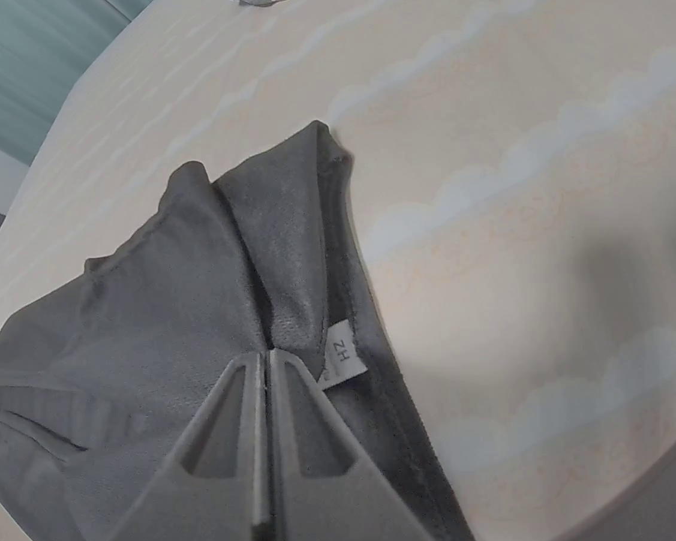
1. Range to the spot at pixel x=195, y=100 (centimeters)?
approx. 22.2 centimeters
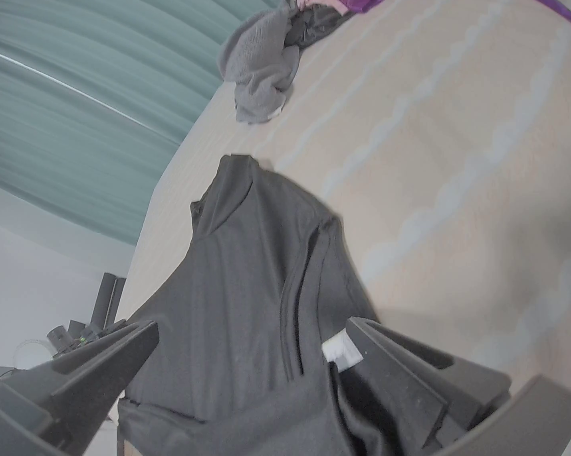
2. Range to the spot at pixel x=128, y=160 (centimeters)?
approx. 142.6 centimeters
